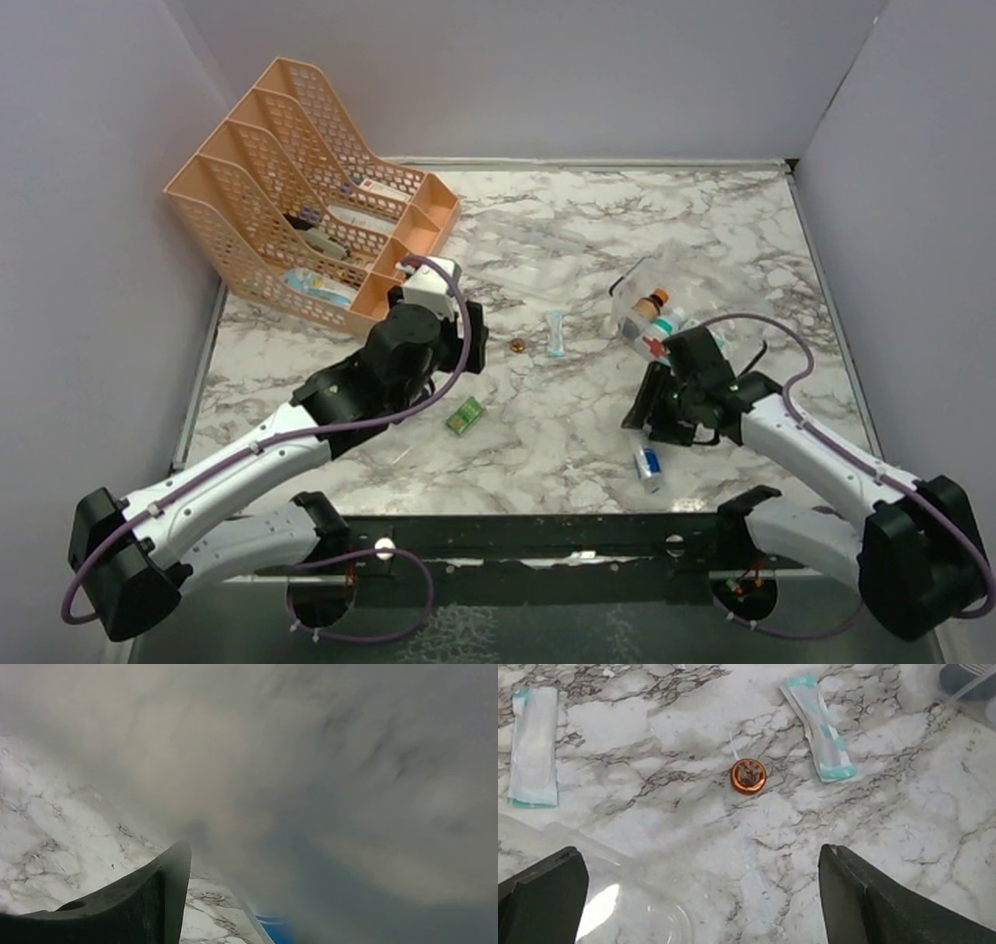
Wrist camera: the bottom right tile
Prompt: Looking down from my wrist, is the copper cap @ (748, 775) off to my left?
Response: no

Prompt: Along the direction of approach, how far does the copper cap @ (748, 775) lie ahead of the tips?
Response: 16.4 cm

